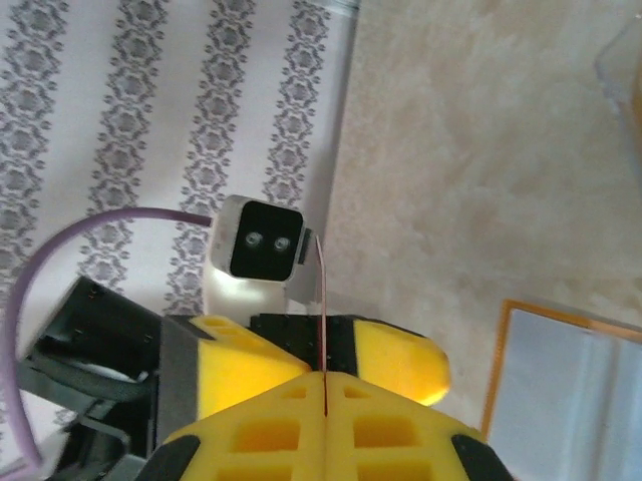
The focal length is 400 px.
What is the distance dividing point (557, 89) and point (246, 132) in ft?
1.719

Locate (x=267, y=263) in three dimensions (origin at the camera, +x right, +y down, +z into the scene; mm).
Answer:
(-29, 10, 216)

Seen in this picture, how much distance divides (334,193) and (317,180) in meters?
0.092

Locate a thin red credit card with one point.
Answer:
(323, 301)

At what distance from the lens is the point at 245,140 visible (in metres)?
0.681

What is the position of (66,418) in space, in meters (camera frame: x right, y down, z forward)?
(-0.352, 0.240, 0.539)

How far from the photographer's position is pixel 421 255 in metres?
0.371

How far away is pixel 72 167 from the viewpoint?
1.975ft

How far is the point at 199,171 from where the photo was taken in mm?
661

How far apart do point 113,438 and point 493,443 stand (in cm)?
24.0

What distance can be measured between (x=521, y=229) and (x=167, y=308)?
56.8 cm

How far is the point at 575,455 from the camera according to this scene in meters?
0.196

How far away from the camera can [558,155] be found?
24.0 centimetres

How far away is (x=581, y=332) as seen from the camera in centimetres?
20.4

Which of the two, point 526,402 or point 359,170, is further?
point 359,170

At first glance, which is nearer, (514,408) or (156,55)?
(514,408)

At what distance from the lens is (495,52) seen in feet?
1.018

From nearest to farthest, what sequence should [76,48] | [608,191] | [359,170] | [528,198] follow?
[608,191]
[528,198]
[359,170]
[76,48]
